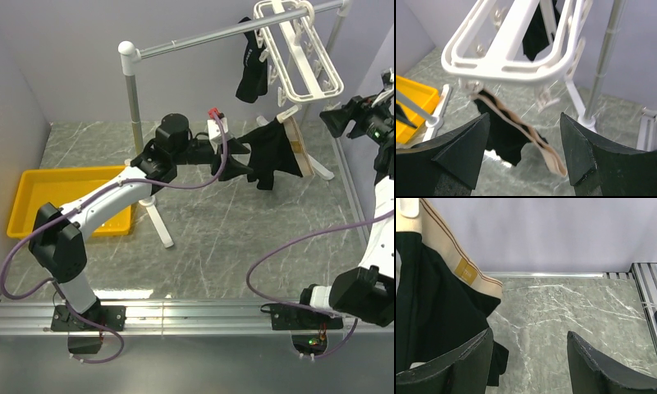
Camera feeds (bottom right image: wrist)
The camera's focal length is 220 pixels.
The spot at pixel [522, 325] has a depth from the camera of 21.4 in.
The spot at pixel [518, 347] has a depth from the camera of 19.8 in.
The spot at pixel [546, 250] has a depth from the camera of 25.6 in.
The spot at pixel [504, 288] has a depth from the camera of 25.1 in.
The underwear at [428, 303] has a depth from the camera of 9.0 in.
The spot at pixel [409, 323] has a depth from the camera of 8.3 in.
